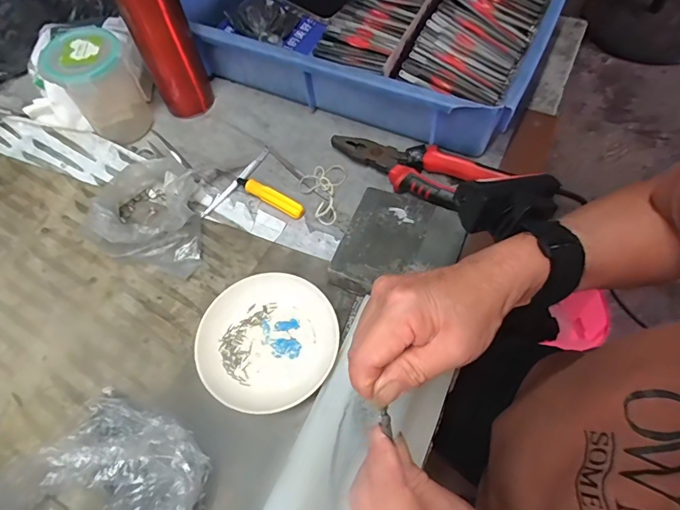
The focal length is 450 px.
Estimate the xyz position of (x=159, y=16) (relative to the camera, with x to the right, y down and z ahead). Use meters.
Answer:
(-0.182, -0.241, 0.449)

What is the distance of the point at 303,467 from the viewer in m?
0.337

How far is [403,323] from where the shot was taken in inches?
9.26

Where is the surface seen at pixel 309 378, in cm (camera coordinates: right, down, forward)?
(-2.5, 10.2, 36.7)

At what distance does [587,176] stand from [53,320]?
4.399 ft

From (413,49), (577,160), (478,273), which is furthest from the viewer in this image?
(577,160)

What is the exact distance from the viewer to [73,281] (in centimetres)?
43.5

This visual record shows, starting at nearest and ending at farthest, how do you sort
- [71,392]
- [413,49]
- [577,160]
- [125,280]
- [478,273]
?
[478,273] < [71,392] < [125,280] < [413,49] < [577,160]

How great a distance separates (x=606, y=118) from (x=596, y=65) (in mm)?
269

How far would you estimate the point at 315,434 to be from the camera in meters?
0.348

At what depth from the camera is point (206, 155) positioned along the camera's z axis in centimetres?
51.2

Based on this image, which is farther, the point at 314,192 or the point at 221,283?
the point at 314,192

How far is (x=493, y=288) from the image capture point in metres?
0.250

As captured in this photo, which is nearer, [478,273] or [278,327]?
[478,273]

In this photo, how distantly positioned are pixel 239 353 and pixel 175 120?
316mm

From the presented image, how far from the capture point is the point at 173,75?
1.655ft

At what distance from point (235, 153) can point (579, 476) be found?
1.440 ft

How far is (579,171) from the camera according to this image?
1298 millimetres

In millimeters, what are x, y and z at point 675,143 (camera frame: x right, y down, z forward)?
(990, -329, 1313)

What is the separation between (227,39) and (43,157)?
25.6 centimetres

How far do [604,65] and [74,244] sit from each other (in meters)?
1.729

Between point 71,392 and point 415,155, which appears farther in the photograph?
point 415,155

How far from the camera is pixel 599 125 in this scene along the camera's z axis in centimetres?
137.3
